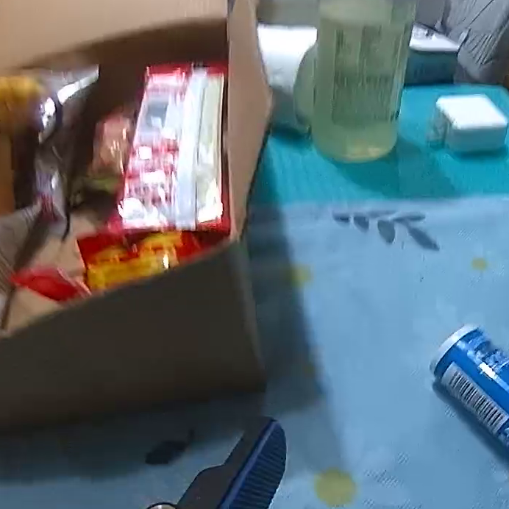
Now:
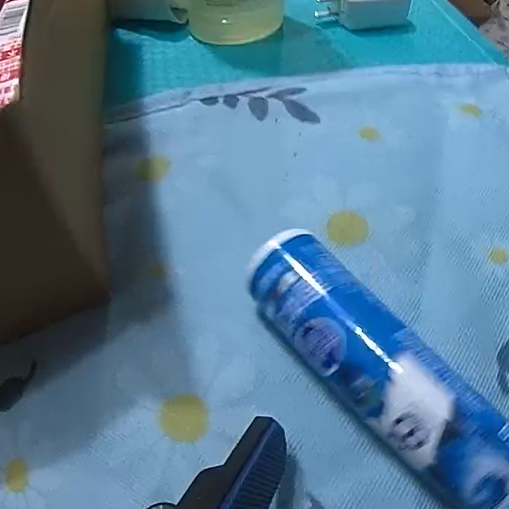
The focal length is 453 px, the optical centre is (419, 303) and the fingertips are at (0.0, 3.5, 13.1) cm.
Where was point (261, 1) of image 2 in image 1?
[381, 124]
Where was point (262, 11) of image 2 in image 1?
[381, 132]
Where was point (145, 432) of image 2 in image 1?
[302, 497]
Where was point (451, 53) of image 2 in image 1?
out of view
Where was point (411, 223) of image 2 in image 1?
out of view
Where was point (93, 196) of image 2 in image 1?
[252, 295]
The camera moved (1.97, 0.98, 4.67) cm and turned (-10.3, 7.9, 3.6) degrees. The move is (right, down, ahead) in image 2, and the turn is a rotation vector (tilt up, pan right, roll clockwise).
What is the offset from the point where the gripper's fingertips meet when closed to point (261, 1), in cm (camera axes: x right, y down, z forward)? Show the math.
Match in image 1: (381, 124)
Lens distortion: too large to triangulate
Depth by eye ≈ 21.0 cm
Right of the camera ≈ -9.3 cm
Down from the camera ≈ -17.6 cm
From the fingertips = (right, down, depth) - fingertips = (-9.3, -17.6, 21.0) - (0.0, 3.5, 13.1) = (-9.3, -21.1, 7.9) cm
Between the fingers? no
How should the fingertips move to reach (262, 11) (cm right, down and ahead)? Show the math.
Match in image 1: (381, 132)
Lens distortion: too large to triangulate
Depth by eye ≈ 21.6 cm
Right of the camera ≈ -9.3 cm
Down from the camera ≈ -17.3 cm
From the fingertips = (right, down, depth) - fingertips = (-9.3, -17.3, 21.6) - (0.0, 3.5, 13.1) = (-9.3, -20.8, 8.5) cm
Between the fingers? no
